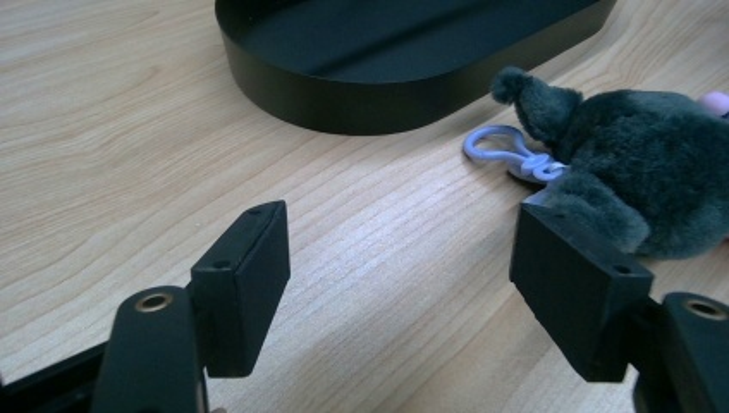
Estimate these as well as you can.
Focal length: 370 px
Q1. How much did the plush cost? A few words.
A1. Can't tell from the photo.

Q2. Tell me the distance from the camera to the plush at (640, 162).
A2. I'd estimate 4.9 inches.

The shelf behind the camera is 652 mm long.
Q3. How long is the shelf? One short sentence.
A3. The shelf is 652 mm long.

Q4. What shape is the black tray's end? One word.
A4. Rounded

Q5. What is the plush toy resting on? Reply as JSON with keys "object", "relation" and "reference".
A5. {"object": "plush toy", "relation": "on", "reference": "table"}

